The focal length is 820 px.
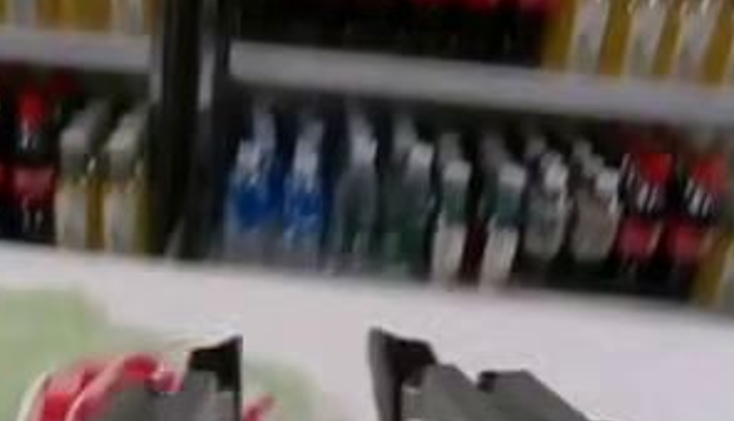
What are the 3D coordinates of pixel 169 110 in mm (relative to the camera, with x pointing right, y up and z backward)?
(-253, 128, -1029)

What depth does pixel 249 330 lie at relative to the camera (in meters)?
0.391

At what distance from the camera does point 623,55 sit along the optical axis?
1142 millimetres

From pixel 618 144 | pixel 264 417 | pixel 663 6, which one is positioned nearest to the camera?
pixel 264 417

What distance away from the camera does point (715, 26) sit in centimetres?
113.2

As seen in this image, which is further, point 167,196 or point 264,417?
point 167,196

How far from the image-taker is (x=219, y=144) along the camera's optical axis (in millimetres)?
1130

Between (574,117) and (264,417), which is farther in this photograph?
(574,117)

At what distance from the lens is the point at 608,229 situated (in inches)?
47.73

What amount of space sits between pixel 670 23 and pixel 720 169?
24.9 cm

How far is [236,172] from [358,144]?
0.179 m

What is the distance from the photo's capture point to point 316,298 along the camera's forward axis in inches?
16.81

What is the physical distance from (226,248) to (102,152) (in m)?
0.230

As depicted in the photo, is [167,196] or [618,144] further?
[618,144]

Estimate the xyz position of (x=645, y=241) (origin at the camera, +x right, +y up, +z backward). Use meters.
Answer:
(0.399, -0.043, -1.229)

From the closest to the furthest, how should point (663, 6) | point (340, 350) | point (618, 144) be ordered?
point (340, 350) < point (663, 6) < point (618, 144)

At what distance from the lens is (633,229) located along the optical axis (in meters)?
1.222

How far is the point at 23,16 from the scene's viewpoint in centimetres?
106.8

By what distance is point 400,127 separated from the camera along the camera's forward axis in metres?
1.269

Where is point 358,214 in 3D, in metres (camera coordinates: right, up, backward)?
(-0.016, -0.005, -1.196)

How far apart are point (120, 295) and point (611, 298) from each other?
979mm

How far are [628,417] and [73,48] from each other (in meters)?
0.906

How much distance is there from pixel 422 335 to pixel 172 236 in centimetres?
83.8
